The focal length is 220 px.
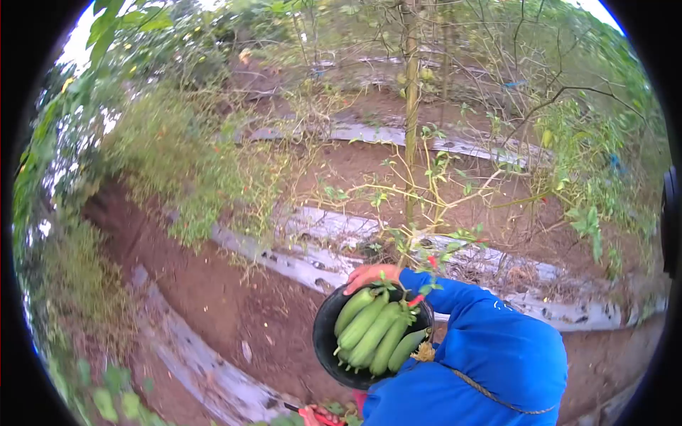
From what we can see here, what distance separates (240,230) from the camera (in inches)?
58.09

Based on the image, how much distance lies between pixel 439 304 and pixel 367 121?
2249 mm

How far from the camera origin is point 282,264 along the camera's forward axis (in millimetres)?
1503

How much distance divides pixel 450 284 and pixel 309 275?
1166mm

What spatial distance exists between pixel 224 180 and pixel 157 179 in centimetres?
78.0

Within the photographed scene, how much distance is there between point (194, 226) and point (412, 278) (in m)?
1.130

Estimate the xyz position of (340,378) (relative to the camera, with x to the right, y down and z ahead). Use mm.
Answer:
(-13, 398, 453)

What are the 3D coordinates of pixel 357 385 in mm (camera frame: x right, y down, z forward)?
(30, 413, 438)

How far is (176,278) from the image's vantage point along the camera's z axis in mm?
1729

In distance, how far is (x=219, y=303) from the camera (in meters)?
1.529

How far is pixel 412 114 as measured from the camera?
502 mm

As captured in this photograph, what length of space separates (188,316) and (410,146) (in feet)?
6.834

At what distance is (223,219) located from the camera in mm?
1766

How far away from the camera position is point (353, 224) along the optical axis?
5.134ft

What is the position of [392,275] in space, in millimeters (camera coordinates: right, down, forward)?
(120, 134, 537)

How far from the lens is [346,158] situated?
219.1 centimetres

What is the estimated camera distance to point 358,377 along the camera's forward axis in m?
0.503
